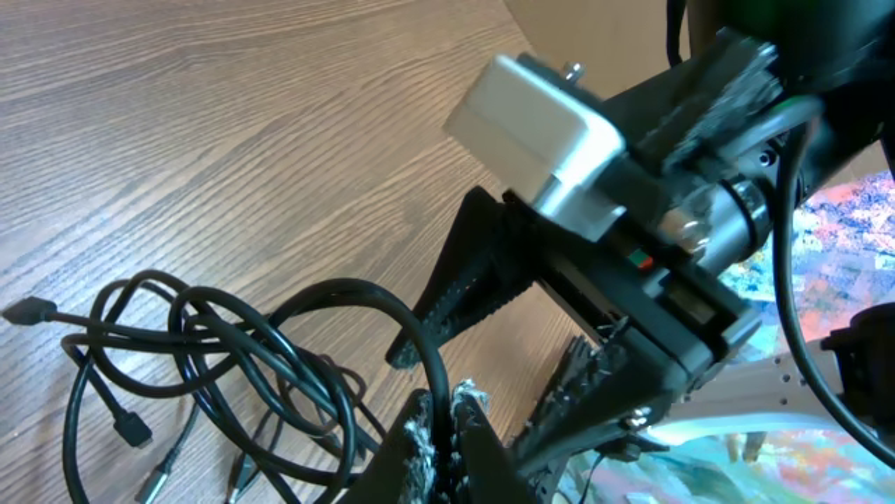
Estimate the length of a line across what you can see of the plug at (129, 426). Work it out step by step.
Physical size: about 2.9 cm
Endpoints: (120, 416), (145, 444)
Size in the image = sqrt((145 - 120)^2 + (444 - 416)^2) = 38 px
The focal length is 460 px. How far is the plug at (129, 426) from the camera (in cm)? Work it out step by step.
Depth = focal length * physical size / size in the image = 460 * 2.9 / 38 = 35.1 cm
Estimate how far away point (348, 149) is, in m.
0.553
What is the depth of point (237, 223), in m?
0.441
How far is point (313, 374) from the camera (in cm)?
15.1
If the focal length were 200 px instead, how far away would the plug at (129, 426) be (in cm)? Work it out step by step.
Depth = focal length * physical size / size in the image = 200 * 2.9 / 38 = 15.3 cm
